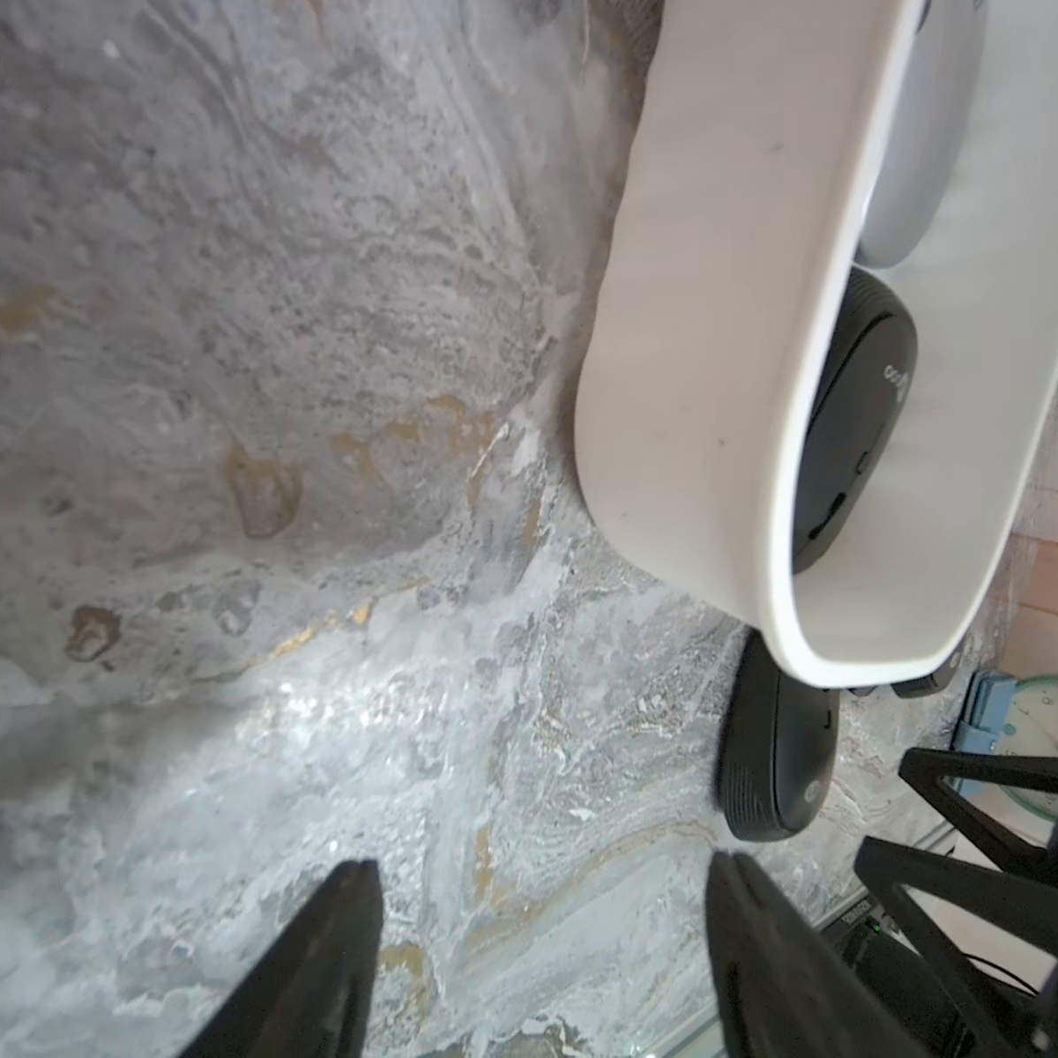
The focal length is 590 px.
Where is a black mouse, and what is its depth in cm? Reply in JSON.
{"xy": [778, 725], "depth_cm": 21.9}
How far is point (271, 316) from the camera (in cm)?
10.1
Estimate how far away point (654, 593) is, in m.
0.187
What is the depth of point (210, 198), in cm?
9.2
